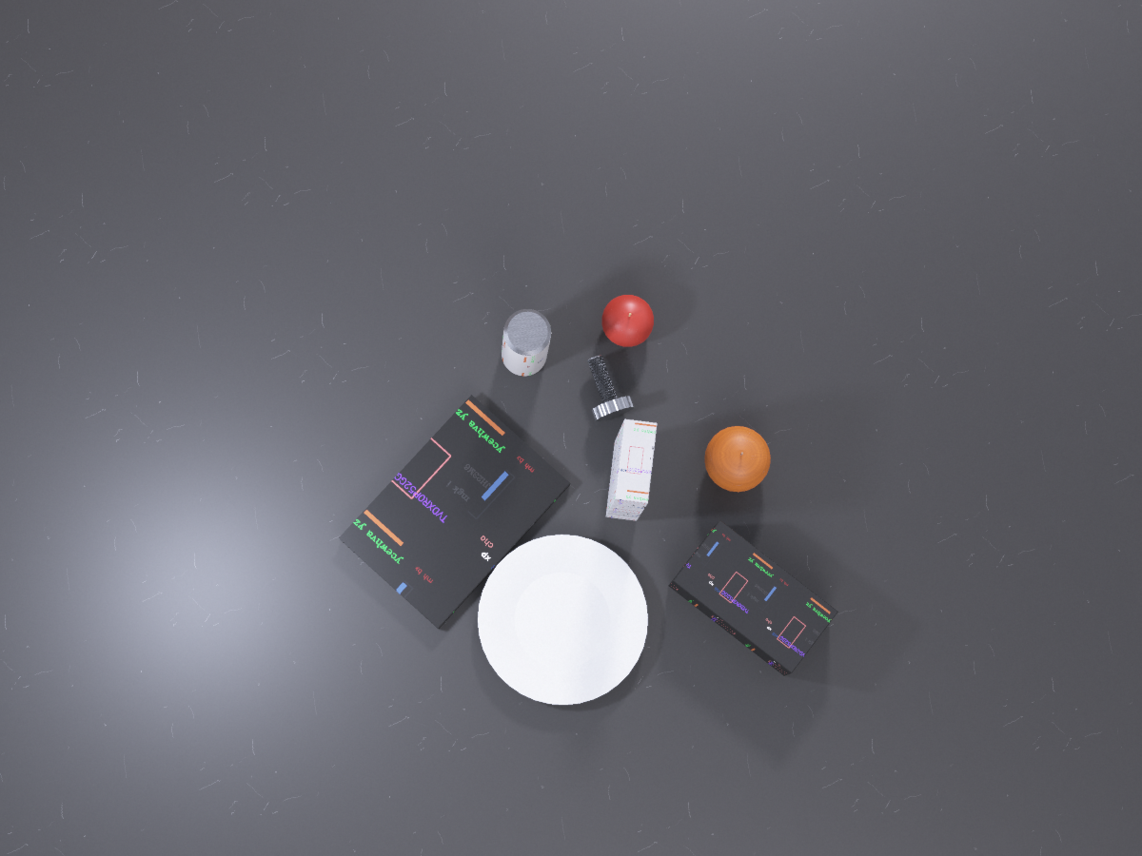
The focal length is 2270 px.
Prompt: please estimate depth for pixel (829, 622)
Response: Roughly 2.6 metres

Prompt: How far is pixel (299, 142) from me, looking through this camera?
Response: Roughly 2.7 metres

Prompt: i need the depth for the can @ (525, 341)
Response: Roughly 2.5 metres

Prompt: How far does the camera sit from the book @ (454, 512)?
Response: Roughly 2.6 metres

